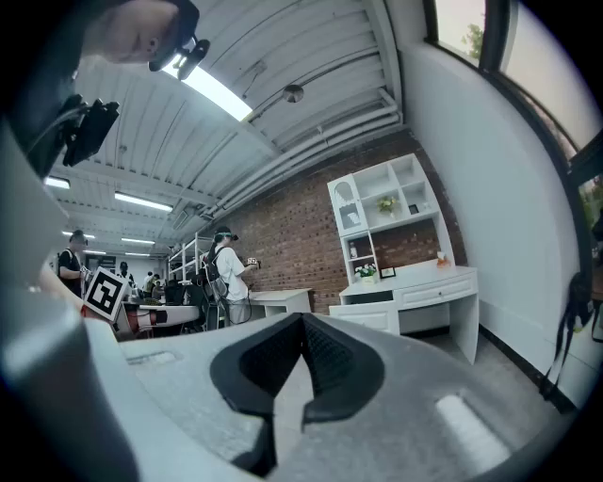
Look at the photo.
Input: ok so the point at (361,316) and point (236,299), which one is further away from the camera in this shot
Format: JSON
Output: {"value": "point (236,299)"}
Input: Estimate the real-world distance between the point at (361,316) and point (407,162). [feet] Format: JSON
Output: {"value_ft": 5.2}
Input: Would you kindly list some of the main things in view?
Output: Gripper jaws, white desk with shelves, plants, people, ceiling lights, windows
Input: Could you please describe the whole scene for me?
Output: This is a wide, fisheye view of an indoor workspace with a brick wall, a white ceiling with long lights, and windows on the right. A white desk with shelves stands near the wall, and several people are around the room, some wearing caps. Black gripper jaws are in the foreground.
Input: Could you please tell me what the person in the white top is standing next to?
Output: The person in the white top is standing next to a brick wall and a white table.
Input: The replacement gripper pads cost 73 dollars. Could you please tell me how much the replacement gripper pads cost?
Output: The replacement gripper pads cost 73 dollars.
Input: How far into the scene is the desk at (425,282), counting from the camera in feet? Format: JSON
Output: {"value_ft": 2.4}
